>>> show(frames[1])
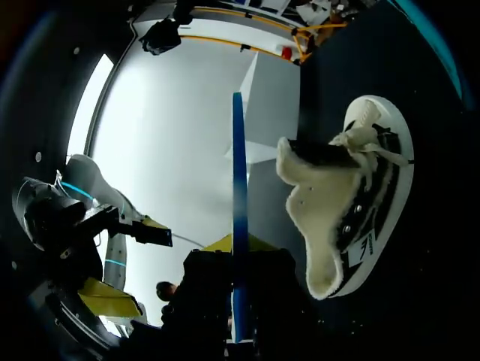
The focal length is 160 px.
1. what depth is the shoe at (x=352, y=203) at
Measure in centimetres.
about 10 cm
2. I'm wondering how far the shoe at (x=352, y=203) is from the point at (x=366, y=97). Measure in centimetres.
about 12 cm
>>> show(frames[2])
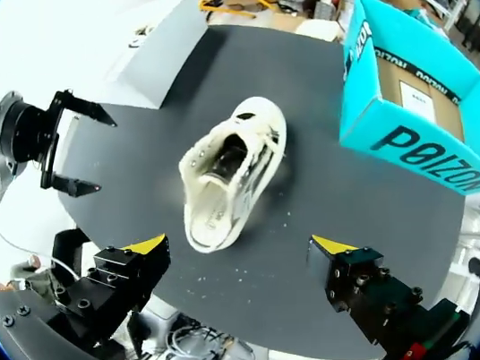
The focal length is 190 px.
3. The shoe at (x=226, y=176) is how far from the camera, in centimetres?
about 24 cm
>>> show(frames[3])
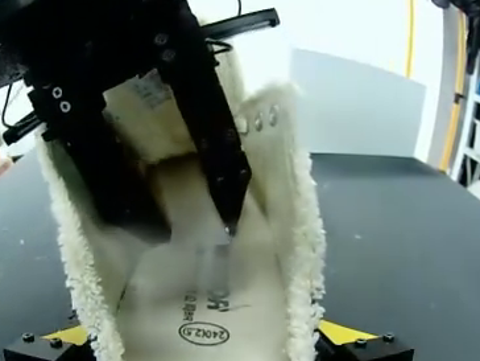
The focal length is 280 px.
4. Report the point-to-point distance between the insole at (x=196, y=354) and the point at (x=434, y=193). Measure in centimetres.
about 36 cm
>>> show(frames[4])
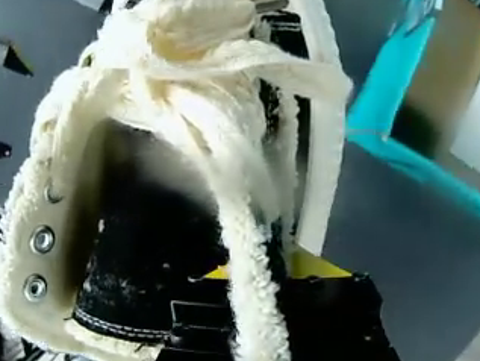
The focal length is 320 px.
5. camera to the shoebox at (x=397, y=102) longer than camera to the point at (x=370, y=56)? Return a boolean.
false
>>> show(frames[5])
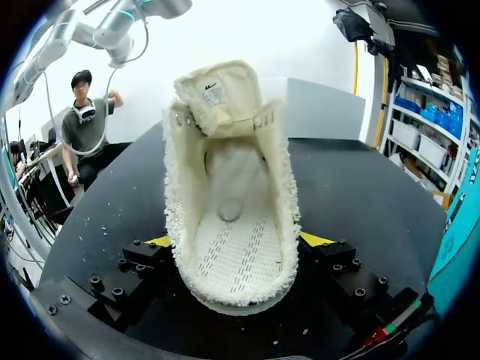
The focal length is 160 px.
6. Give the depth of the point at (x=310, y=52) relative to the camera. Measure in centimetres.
about 115 cm
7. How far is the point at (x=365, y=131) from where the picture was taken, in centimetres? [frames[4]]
about 26 cm
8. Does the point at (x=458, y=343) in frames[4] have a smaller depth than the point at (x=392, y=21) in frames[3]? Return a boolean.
true
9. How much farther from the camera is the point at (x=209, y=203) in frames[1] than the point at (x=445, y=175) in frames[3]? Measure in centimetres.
116 cm
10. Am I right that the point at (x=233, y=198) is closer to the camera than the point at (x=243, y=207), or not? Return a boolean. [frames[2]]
true
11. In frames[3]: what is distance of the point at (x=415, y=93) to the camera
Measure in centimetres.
about 39 cm
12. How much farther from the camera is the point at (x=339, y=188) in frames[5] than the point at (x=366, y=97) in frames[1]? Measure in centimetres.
7 cm
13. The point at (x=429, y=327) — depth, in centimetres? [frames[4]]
about 40 cm
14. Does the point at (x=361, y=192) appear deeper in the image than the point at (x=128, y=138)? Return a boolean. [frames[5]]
false
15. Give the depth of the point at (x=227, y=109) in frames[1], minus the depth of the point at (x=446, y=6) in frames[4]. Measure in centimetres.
123 cm
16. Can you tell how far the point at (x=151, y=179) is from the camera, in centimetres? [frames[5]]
about 20 cm
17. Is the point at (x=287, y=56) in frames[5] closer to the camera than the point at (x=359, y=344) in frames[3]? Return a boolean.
false
